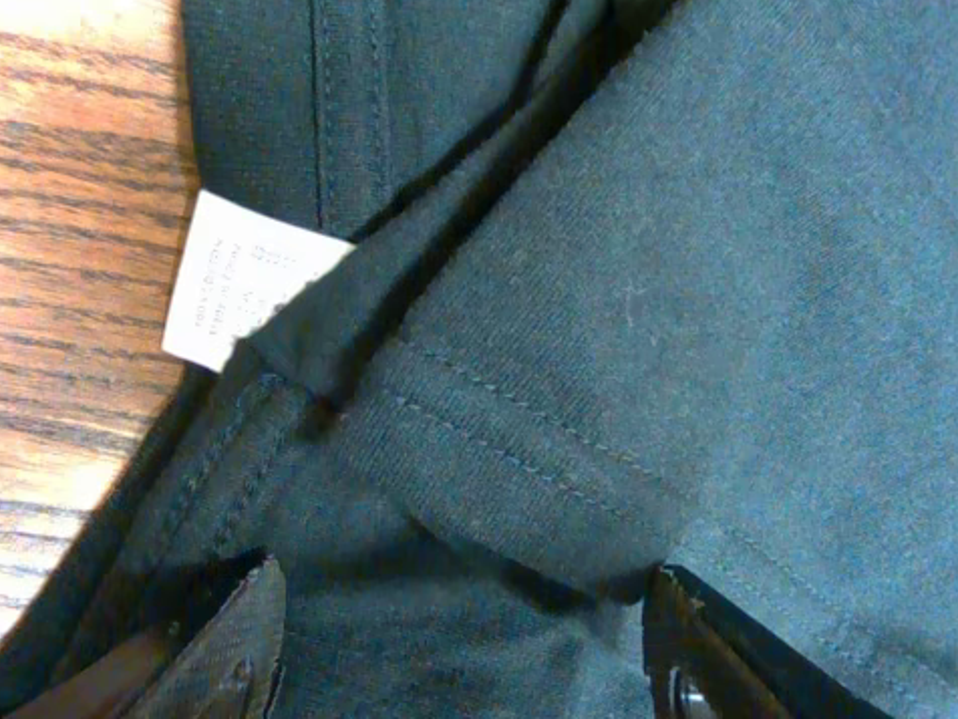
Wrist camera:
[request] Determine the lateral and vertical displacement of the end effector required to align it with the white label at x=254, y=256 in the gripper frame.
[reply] left: 3.2 centimetres and up: 4.2 centimetres
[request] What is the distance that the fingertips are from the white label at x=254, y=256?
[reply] 5.9 centimetres
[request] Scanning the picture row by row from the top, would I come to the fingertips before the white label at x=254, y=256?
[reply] no
